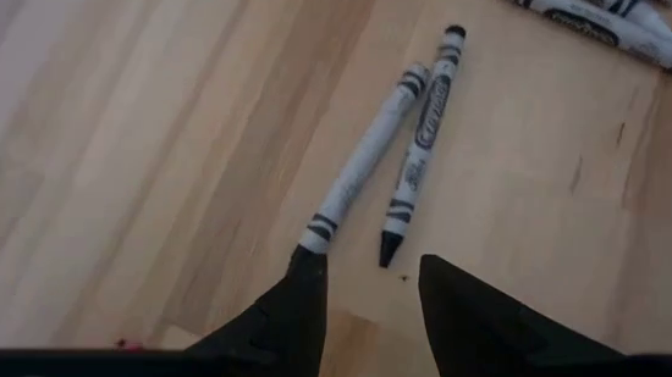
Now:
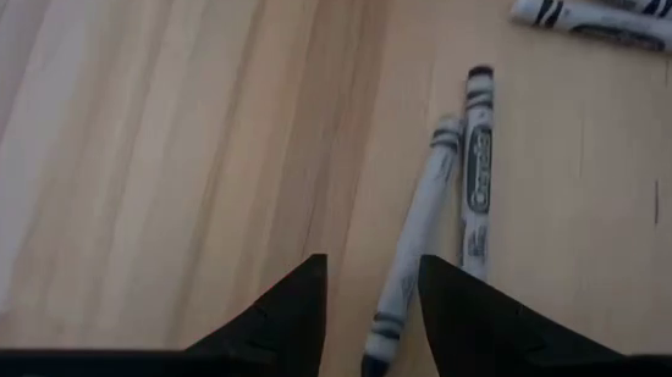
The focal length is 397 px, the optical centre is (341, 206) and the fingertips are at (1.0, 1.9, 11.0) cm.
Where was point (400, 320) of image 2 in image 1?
[334, 222]
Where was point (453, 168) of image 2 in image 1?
[412, 108]
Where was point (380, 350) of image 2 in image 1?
[312, 243]
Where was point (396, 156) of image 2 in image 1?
[366, 88]
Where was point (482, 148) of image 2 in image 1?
[438, 95]
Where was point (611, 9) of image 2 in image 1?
[582, 0]
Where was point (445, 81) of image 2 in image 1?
[424, 33]
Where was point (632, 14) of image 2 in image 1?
[598, 8]
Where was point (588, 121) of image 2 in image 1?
[537, 93]
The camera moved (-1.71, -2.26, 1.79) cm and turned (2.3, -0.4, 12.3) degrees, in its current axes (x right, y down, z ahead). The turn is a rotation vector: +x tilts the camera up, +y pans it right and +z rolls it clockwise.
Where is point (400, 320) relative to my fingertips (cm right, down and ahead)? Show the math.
In image 1: (334, 222)
Lens distortion: small
Corrected for the turn = (334, 222) rotated by (-2.3, 0.4, -12.3) degrees = (342, 239)
Disparity in y = 239 - 320 = -81 px
Pixels from centre = 239 - 206 = 33 px
Depth = (focal length × move down - pixels from centre × move ahead) / disparity = (397 × (-2.26) - 33 × 1.79) / (-81) = (-897.22 - 59.07) / (-81) = -956.29 / (-81) = 11.8 cm
Right of the camera = (x - centre x) × depth / focal length = (400 - 341) × 11.8 / 397 = 1.8 cm
Down from the camera = (y - centre y) × depth / focal length = (320 - 206) × 11.8 / 397 = 3.4 cm
From the fingertips = (right, down, depth) - fingertips = (1.8, 3.4, 11.8) - (1.0, 1.9, 11.0) = (0.8, 1.5, 0.8) cm
Between the fingers? maybe
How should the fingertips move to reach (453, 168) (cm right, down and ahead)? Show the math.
In image 1: (412, 108)
Lens distortion: small
Corrected for the turn = (412, 108) rotated by (-2.3, 0.4, -12.3) degrees = (394, 112)
Disparity in x = 394 - 453 = -59 px
Pixels from centre = 394 - 341 = 53 px
Depth = (focal length × move right - pixels from centre × move ahead) / disparity = (397 × (-1.71) - 53 × 1.79) / (-59) = (-678.87 - 94.87) / (-59) = -773.74 / (-59) = 13.1 cm
Right of the camera = (x - centre x) × depth / focal length = (453 - 341) × 13.1 / 397 = 3.7 cm
Down from the camera = (y - centre y) × depth / focal length = (168 - 206) × 13.1 / 397 = -1.3 cm
From the fingertips = (right, down, depth) - fingertips = (3.7, -1.3, 13.1) - (1.0, 1.9, 11.0) = (2.7, -3.2, 2.1) cm
Between the fingers? no
